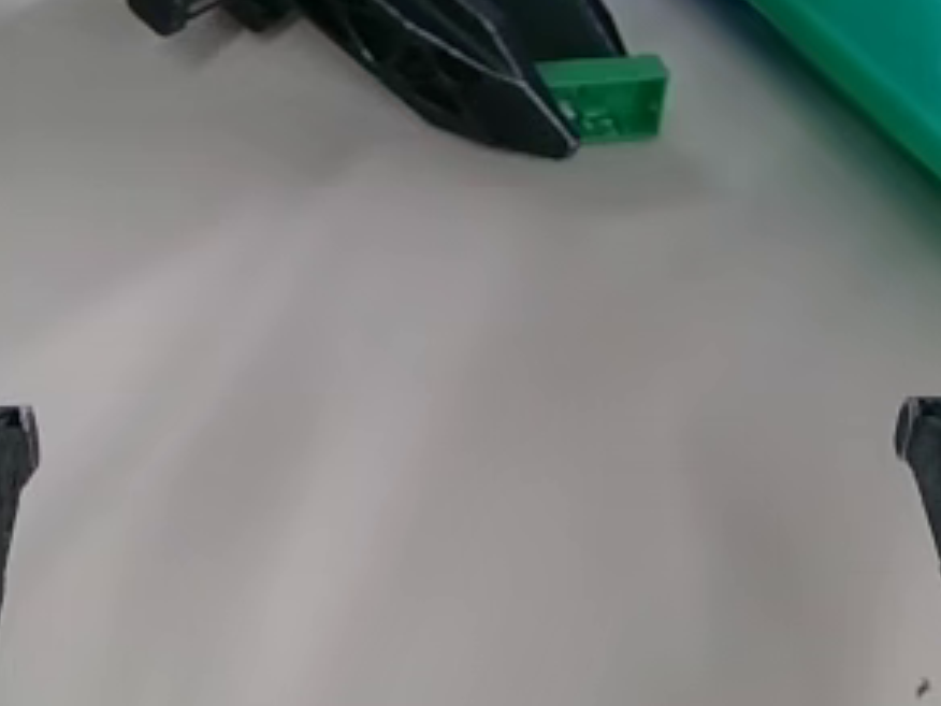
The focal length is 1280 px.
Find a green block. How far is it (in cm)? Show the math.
Location: (610, 98)
Opposite edges: (558, 103), (664, 96)
Size in pixels = sqrt((664 - 558)^2 + (103 - 96)^2) = 106 px
Actual size ≈ 2.3 cm
Distance = focal length * actual size / size in pixels = 1280 * 2.3 / 106 = 27.8 cm
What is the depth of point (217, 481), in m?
0.212
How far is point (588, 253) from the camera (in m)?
0.251
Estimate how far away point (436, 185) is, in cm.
26.8
